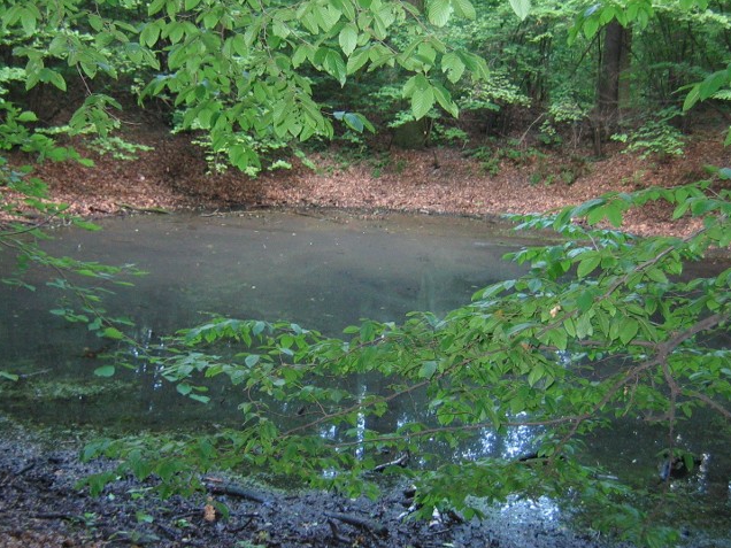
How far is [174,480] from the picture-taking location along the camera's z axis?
108 inches

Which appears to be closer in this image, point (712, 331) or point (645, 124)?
point (712, 331)

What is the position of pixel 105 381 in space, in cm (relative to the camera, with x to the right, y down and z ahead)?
(-217, 90, 552)

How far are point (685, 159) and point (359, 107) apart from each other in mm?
9243

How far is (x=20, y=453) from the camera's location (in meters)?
4.29

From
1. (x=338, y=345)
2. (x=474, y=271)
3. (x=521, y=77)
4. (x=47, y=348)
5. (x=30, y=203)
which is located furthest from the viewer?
(x=521, y=77)

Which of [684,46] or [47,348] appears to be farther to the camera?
[684,46]

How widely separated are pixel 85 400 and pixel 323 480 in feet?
9.86

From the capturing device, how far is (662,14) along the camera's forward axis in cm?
1702

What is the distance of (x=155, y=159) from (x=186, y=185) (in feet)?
4.09

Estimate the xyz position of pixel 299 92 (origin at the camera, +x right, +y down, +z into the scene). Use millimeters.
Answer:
(-232, -633, 2355)

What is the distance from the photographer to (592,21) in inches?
121

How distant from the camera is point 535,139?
20.1 metres

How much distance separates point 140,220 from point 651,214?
10.7 metres

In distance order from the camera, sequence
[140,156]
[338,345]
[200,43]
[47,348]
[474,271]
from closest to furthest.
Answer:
[200,43]
[338,345]
[47,348]
[474,271]
[140,156]

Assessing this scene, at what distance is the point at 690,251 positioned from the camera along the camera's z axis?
2.34 m

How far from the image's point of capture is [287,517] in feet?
13.3

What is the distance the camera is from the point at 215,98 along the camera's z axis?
263 cm

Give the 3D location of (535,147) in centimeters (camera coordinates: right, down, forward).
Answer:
(481, -361, 1978)

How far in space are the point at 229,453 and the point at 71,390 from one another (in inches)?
124

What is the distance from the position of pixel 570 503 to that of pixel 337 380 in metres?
2.09

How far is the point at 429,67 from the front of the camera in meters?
1.86

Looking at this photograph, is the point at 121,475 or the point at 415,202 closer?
the point at 121,475
